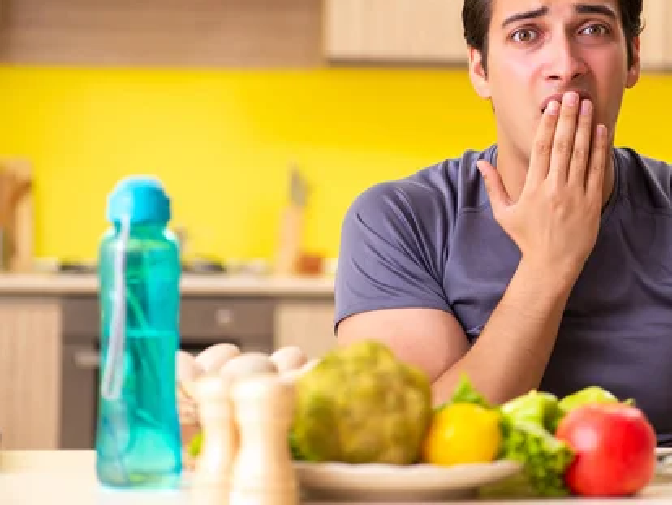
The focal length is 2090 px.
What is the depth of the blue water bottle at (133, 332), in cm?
147.6
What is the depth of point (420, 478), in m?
1.420
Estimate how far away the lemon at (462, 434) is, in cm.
144.6
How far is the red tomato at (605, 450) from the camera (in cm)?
147.4
